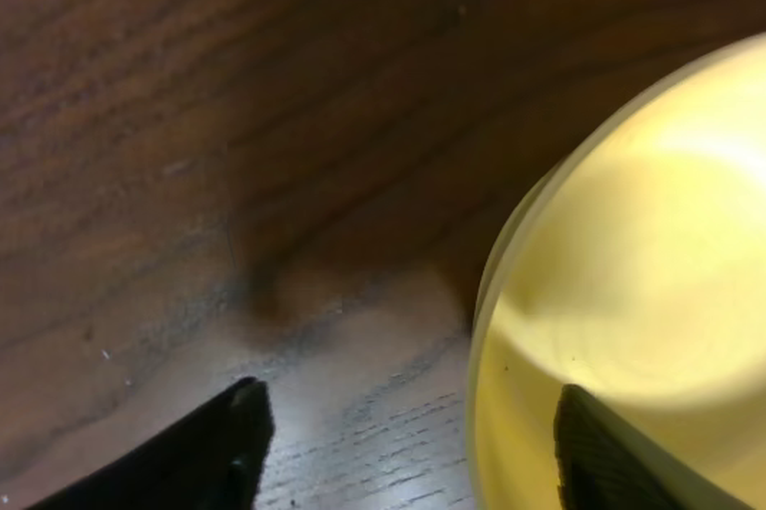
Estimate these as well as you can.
The gripper is lined up with the yellow bowl near 674,293 once it moves 6.7 cm to the right and 1.3 cm up.
The axial distance from the jaws to the yellow bowl near 674,293 is 3.0 cm.
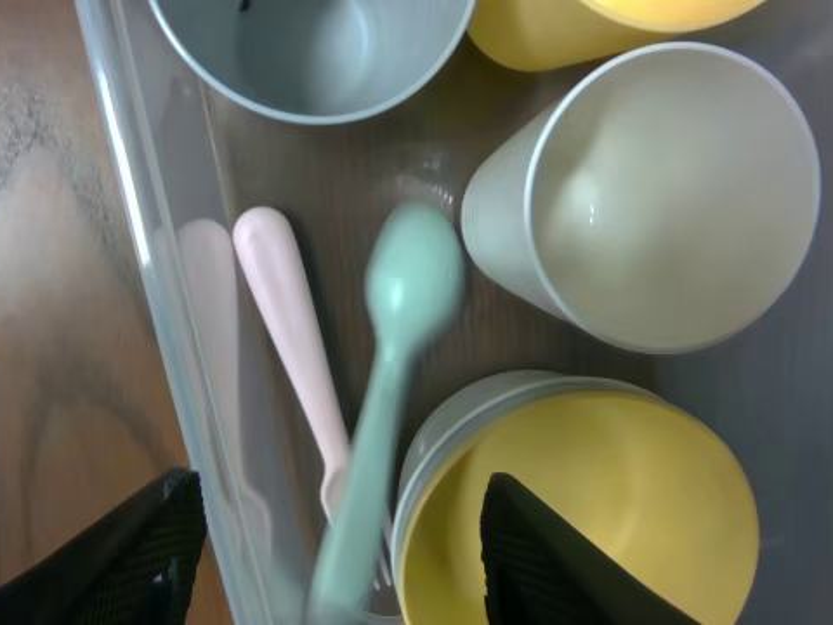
The axial distance from the jaws to the yellow bowl near 623,462 is 8.9 cm.
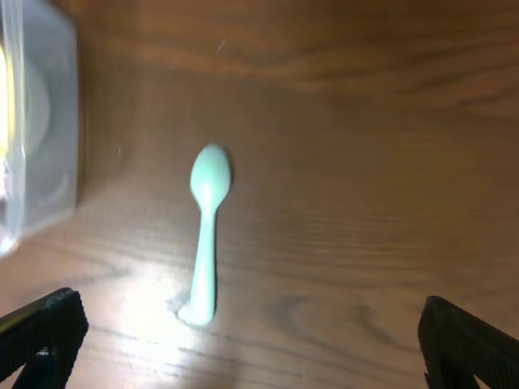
The axial distance from the jaws to the teal spoon near 210,179 is 20.0 cm.
